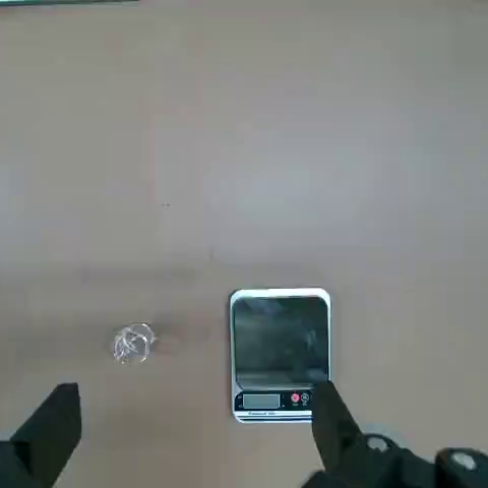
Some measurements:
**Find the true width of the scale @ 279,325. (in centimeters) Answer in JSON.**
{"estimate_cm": 14.3}

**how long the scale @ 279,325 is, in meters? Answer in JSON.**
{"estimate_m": 0.203}

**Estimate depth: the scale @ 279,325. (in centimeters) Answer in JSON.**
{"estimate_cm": 57.0}

